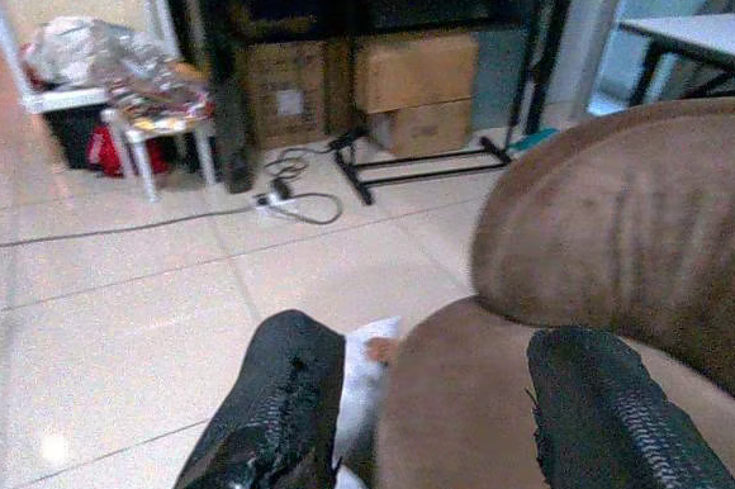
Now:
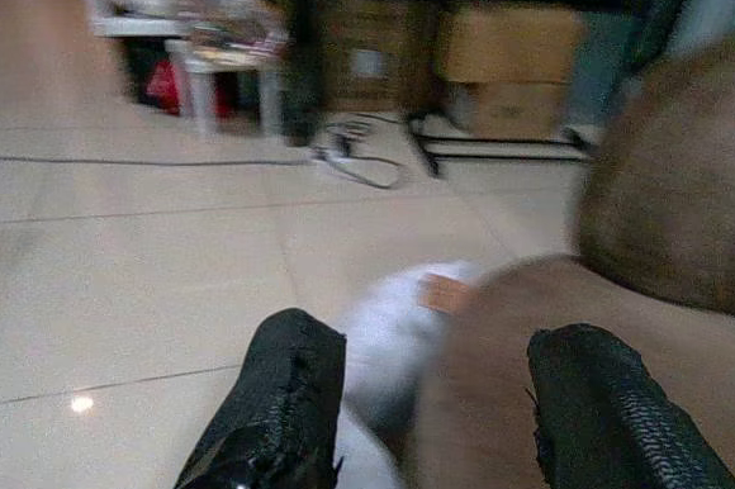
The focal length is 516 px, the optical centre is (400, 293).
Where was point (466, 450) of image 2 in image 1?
[408, 473]
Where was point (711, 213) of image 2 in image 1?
[562, 267]
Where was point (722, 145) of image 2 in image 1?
[560, 222]
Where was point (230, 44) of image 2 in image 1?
[163, 113]
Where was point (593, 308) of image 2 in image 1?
[490, 347]
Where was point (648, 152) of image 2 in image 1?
[512, 231]
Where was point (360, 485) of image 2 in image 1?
out of view
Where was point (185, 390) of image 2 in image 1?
[184, 443]
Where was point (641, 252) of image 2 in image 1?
[520, 298]
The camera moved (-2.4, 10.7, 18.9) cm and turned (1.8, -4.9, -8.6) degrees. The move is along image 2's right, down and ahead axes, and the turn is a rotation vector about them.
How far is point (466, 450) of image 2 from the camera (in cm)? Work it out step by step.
In image 1: (408, 473)
Lens distortion: small
Corrected for the turn = (408, 473) rotated by (-1.8, 4.9, 8.6) degrees = (424, 494)
Disparity in y = 494 − 450 = 44 px
Pixels from centre = 494 − 293 = 201 px
Depth = (focal length × move down − pixels from centre × move ahead) / disparity = (516 × 10.7 − 201 × 18.9) / 44 = (5521.2 − 3798.9) / 44 = 1722.3 / 44 = 39.1 cm
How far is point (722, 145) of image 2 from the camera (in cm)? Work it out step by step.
In image 1: (560, 222)
Lens distortion: small
Corrected for the turn = (560, 222) rotated by (-1.8, 4.9, 8.6) degrees = (617, 265)
Disparity in y = 265 − 145 = 120 px
Pixels from centre = 265 − 293 = -28 px
Depth = (focal length × move down − pixels from centre × move ahead) / disparity = (516 × 10.7 − (-28) × 18.9) / 120 = (5521.2 − (-529.2)) / 120 = 6050.4 / 120 = 50.4 cm
